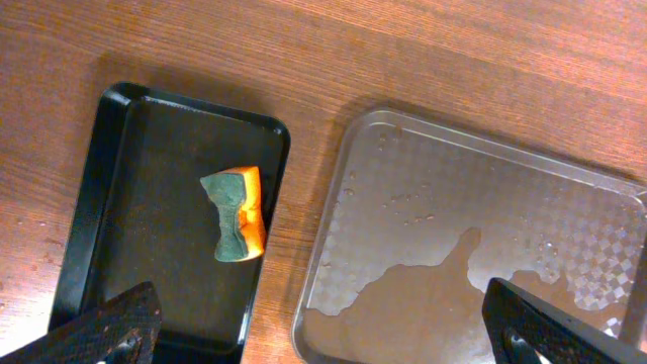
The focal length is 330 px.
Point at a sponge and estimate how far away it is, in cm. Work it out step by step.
Location: (233, 186)
Opposite edges: (228, 170), (245, 259)
Size in pixels = √((245 - 228)² + (259 - 170)²) = 91 px
Actual size ≈ 9.0 cm
Depth = focal length · actual size / size in pixels = 330 · 9.0 / 91 = 32.6 cm
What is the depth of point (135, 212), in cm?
35.3
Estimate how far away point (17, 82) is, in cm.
34.3
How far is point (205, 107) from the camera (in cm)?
34.5
